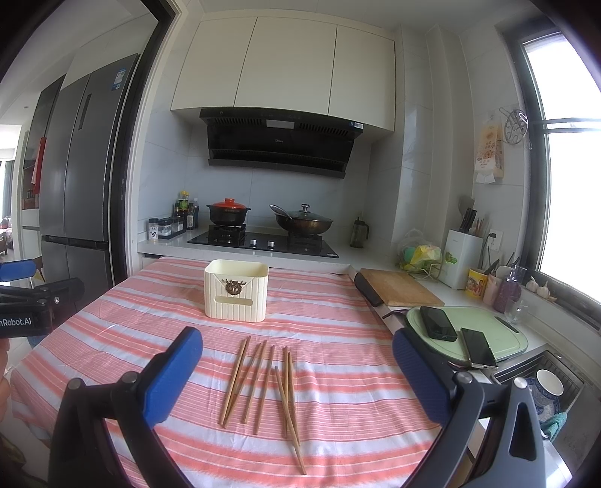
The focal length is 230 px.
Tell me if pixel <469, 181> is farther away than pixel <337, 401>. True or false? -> true
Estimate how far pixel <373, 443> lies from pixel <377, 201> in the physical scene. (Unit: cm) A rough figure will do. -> 128
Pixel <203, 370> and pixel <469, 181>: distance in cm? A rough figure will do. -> 128
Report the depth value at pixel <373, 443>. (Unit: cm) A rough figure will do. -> 25
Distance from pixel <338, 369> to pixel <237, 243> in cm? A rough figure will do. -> 88
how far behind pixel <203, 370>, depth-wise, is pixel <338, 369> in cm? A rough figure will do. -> 6
